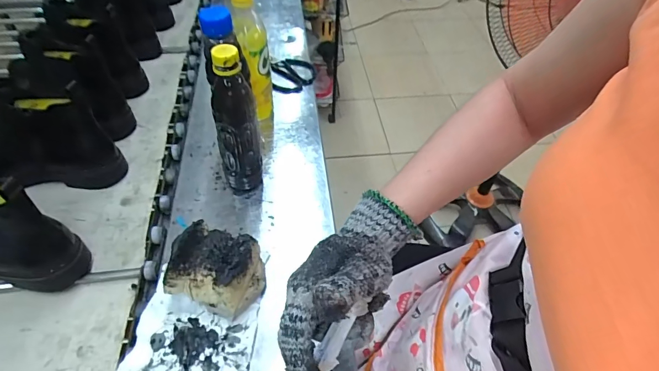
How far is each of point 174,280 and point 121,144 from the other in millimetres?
374

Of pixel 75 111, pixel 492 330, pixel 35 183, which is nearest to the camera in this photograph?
pixel 492 330

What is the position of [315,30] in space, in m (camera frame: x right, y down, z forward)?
(-0.054, -0.618, 1.543)

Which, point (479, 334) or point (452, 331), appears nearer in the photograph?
point (479, 334)

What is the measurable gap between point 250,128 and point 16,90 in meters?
0.325

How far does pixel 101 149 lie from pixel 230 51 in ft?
0.978

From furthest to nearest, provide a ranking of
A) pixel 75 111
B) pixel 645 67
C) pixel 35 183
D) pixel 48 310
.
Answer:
pixel 35 183 → pixel 75 111 → pixel 48 310 → pixel 645 67

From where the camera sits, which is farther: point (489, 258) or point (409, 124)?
point (409, 124)

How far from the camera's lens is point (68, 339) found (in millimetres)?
459

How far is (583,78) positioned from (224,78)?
0.356 meters

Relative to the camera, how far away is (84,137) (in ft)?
1.844

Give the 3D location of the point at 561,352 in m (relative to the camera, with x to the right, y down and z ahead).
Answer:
(0.111, 0.080, 0.185)

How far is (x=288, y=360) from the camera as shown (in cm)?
28.4

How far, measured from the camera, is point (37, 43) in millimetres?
585

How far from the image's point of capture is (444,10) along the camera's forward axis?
2447 millimetres

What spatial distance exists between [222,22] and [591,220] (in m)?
0.456

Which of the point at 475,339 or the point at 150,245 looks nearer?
the point at 475,339

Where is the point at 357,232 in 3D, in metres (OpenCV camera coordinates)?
(0.024, 0.040, 0.331)

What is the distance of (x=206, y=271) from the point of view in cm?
41.8

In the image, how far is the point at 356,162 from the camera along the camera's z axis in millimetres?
1631

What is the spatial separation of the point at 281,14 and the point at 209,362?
814 millimetres

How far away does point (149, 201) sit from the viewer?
59.7 centimetres

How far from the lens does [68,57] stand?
0.597 m
